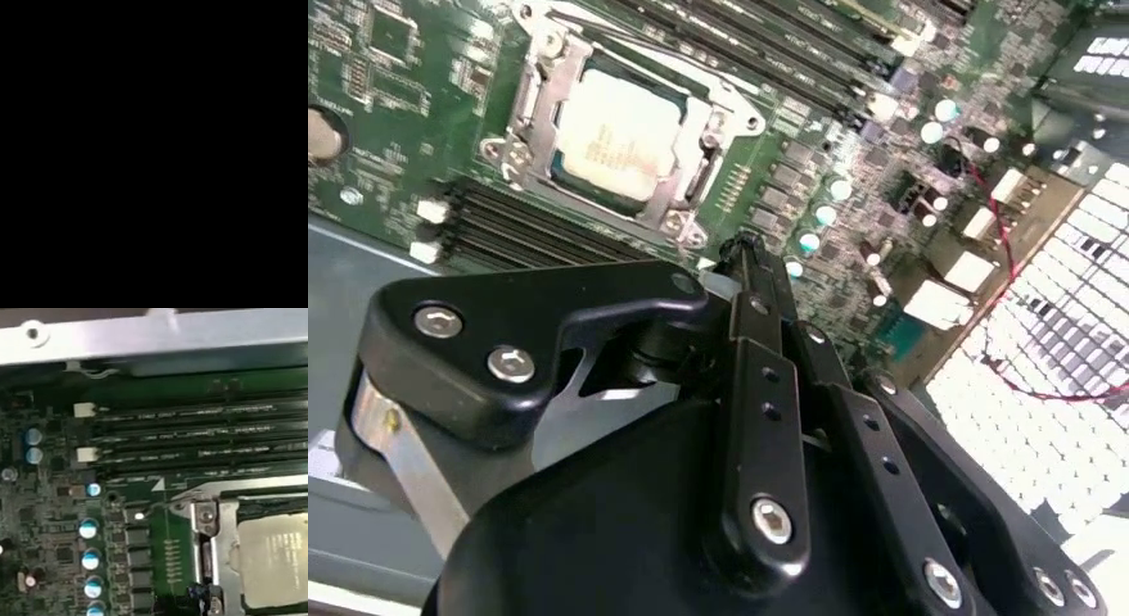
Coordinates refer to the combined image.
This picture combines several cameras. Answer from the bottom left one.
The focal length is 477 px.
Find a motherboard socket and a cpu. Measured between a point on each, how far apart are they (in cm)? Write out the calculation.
Motherboard socket: at (211, 555), depth ~ 23.1 cm
Cpu: at (283, 558), depth ~ 22.9 cm
Gap across the image ~ 3.5 cm
Depth gap = 23.1 - 22.9 = 0.2 cm
Distance = sqrt(gap across the image**2 + depth gap**2) = sqrt(3.5**2 + 0.2**2) = 3.5 cm
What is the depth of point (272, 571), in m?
0.229
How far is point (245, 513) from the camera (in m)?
0.232
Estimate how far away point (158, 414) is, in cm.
23.4
